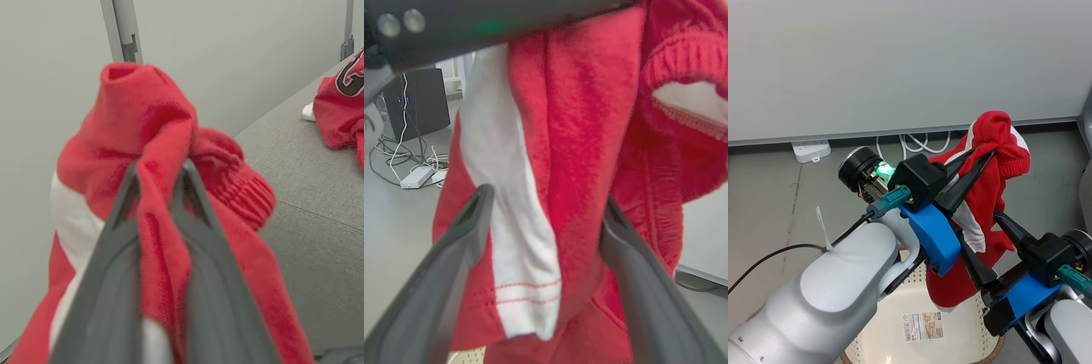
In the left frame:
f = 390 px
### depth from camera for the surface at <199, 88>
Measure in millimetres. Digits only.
895

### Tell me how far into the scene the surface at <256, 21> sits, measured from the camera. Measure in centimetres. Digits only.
100

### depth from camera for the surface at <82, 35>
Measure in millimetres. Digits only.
618

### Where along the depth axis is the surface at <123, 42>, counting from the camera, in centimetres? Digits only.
70

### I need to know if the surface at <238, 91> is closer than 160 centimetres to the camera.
yes

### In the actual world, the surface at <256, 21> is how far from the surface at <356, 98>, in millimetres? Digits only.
596

